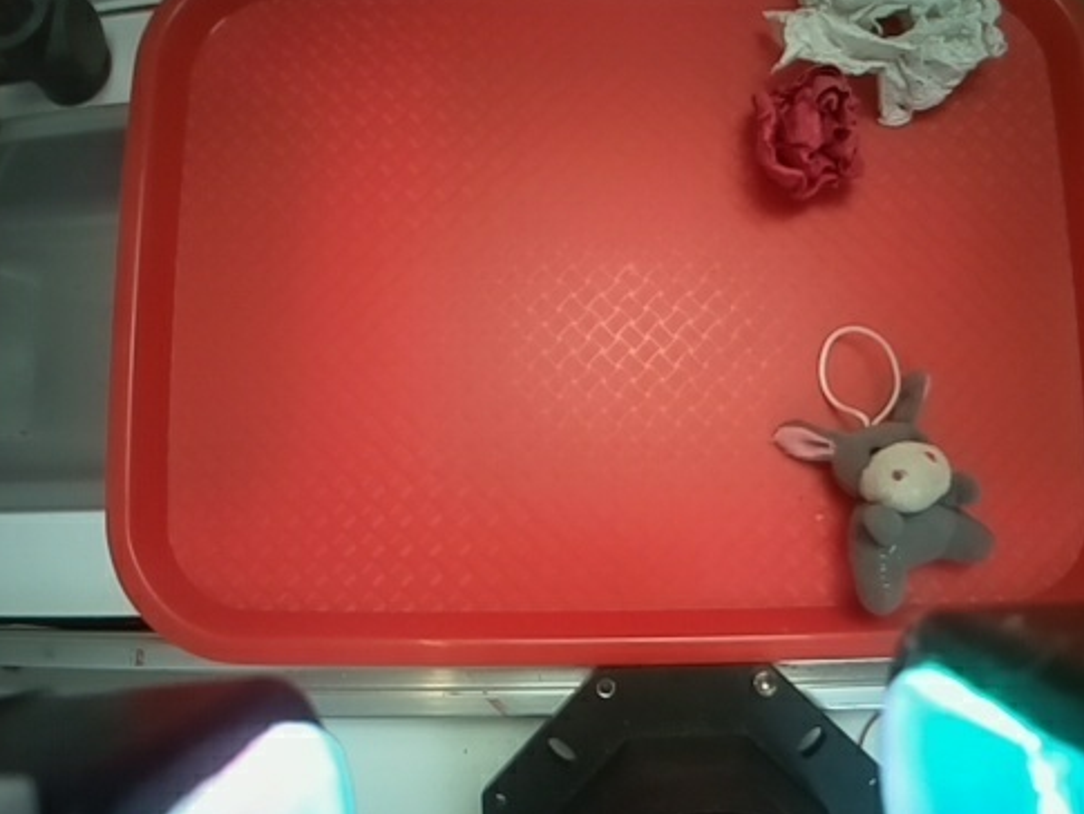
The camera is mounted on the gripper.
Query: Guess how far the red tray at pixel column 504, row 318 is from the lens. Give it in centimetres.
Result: The depth is 29.5 centimetres.
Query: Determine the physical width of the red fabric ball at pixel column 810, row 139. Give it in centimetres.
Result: 3.8 centimetres
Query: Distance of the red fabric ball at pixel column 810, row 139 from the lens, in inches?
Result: Roughly 10.2 inches.
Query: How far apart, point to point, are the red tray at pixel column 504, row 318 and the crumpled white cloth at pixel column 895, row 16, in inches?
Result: About 7.8 inches.
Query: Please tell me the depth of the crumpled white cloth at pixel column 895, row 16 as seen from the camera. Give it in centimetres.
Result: Roughly 28.5 centimetres from the viewpoint.
